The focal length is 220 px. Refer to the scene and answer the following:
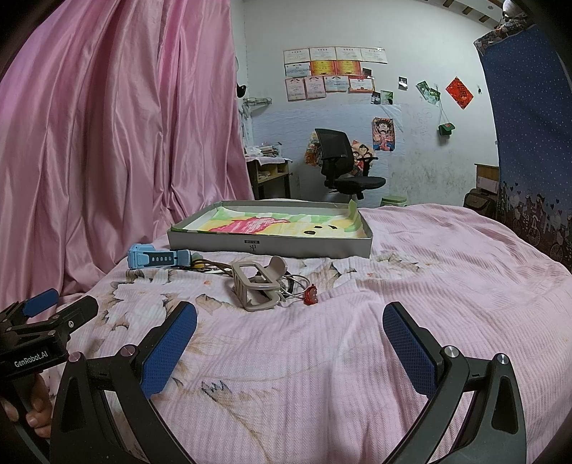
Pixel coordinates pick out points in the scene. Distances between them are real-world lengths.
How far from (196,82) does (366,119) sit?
171.8 cm

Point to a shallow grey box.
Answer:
(271, 248)

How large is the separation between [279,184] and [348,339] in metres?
2.28

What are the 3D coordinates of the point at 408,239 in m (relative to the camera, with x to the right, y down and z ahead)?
(0.239, 0.012, 0.386)

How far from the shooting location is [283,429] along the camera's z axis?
0.08 m

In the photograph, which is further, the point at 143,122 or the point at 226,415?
the point at 143,122

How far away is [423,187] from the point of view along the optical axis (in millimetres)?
2072

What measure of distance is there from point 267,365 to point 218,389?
1.39 inches

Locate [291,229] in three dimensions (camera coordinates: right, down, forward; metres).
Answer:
(0.011, -0.004, 0.449)

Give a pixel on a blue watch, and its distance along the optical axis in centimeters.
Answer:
[159, 257], 25.1 centimeters

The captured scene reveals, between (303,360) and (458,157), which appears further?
(458,157)

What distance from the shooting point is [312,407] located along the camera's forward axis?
0.311ft

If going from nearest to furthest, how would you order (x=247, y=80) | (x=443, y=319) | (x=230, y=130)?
(x=443, y=319) → (x=230, y=130) → (x=247, y=80)

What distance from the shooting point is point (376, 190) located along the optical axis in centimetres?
220.3

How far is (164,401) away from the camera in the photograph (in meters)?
0.09

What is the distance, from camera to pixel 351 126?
6.768ft

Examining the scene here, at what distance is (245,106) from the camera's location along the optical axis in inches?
81.00

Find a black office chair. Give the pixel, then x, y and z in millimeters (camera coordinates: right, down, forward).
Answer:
(343, 167), at (540, -615, 1984)

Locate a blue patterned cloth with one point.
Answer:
(530, 142)

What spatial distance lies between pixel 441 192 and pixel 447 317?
100.46 inches

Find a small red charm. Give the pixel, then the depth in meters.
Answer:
[310,295], 0.231 meters

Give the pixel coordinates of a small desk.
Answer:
(268, 174)

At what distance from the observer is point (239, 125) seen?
1.22 metres
